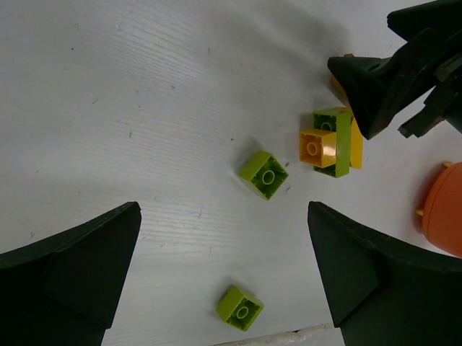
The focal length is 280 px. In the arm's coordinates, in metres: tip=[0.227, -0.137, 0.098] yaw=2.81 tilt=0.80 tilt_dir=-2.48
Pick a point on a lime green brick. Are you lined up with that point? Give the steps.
Lime green brick: at (263, 174)
Where the gripper would land if it went straight down: (169, 173)
Error right in the picture ≈ 0.077 m
Error up in the picture ≈ -0.005 m
Picture right, in the arm's axes = (cos(yaw), sin(yaw)) = (cos(2.81), sin(2.81)) = (-0.946, 0.326)
Picture up, in the arm's axes = (-sin(yaw), cos(yaw)) = (-0.326, -0.946)
Move = error right × picture right + error up × picture up = 0.077 × (-0.946, 0.326) + (-0.005) × (-0.326, -0.946) = (-0.071, 0.030) m
Target = tip + move = (0.227, -0.137) + (-0.071, 0.030) = (0.156, -0.107) m
Length of the move = √((-0.071)² + 0.030²) = 0.077 m
Lined up (within 0.02 m)? 0.077 ≥ 0.02, so no
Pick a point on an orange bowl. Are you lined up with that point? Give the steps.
Orange bowl: at (443, 209)
Where the gripper would land if it went straight down: (169, 173)
Error right in the picture ≈ 0.382 m
Error up in the picture ≈ -0.090 m
Picture right, in the arm's axes = (cos(yaw), sin(yaw)) = (cos(2.81), sin(2.81)) = (-0.946, 0.326)
Picture up, in the arm's axes = (-sin(yaw), cos(yaw)) = (-0.326, -0.946)
Move = error right × picture right + error up × picture up = 0.382 × (-0.946, 0.326) + (-0.090) × (-0.326, -0.946) = (-0.332, 0.210) m
Target = tip + move = (0.227, -0.137) + (-0.332, 0.210) = (-0.105, 0.073) m
Length of the move = √((-0.332)² + 0.210²) = 0.393 m
Lined up (within 0.02 m)? 0.393 ≥ 0.02, so no
